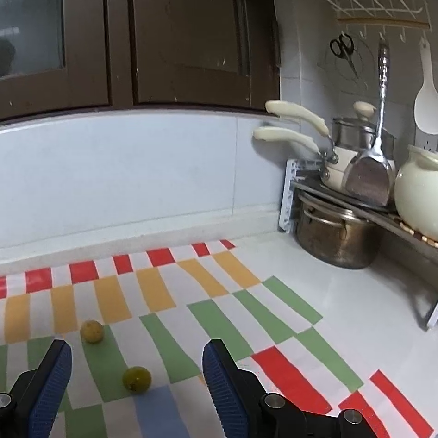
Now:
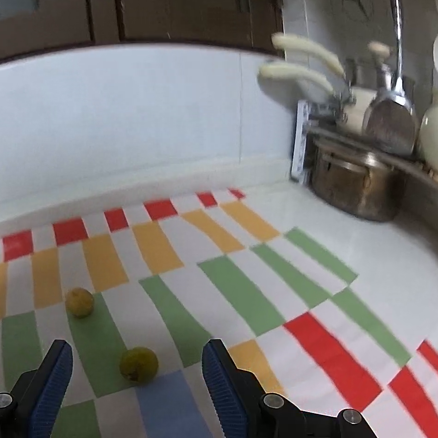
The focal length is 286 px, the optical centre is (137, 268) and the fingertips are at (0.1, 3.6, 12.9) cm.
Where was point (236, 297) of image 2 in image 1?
[216, 333]
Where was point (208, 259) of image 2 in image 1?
[196, 302]
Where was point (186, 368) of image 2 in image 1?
[172, 384]
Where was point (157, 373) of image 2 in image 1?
[150, 386]
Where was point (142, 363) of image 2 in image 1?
[139, 378]
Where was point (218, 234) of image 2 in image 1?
[207, 280]
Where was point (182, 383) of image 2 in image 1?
[168, 395]
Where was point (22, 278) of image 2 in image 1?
[43, 308]
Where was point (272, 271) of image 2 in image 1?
[248, 313]
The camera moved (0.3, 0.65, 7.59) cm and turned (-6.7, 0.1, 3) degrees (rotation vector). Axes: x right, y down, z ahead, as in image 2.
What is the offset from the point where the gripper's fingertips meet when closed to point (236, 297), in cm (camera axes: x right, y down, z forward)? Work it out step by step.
Match in image 1: (216, 333)
Lens distortion: small
With the camera's turn undone = (216, 333) rotated by (6.7, -0.1, -3) degrees = (216, 294)
Shift in x = 216 - 236 = -20 px
Pixels from centre = 216 - 137 = 79 px
Depth = (focal length * move right - pixels from centre * move ahead) / shift = (286 * 0.3 - 79 * 7.59) / (-20) = (85.8 - 599.61) / (-20) = -513.81 / (-20) = 25.7 cm
Right of the camera ≈ 9.3 cm
Down from the camera ≈ 2.6 cm
Offset = (right, down, depth) - fingertips = (9.3, 2.6, 25.7) - (0.1, 3.6, 12.9) = (9.2, -1.0, 12.8) cm
Would the fingertips close on that exact spot? no
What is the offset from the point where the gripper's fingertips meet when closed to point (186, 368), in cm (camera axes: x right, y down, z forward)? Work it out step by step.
Match in image 1: (172, 384)
Lens distortion: too large to triangulate
Estimated depth ≈ 20.9 cm
Right of the camera ≈ 3.8 cm
Down from the camera ≈ 7.7 cm
Offset = (right, down, depth) - fingertips = (3.8, 7.7, 20.9) - (0.1, 3.6, 12.9) = (3.7, 4.1, 8.0) cm
Would the fingertips close on that exact spot? no
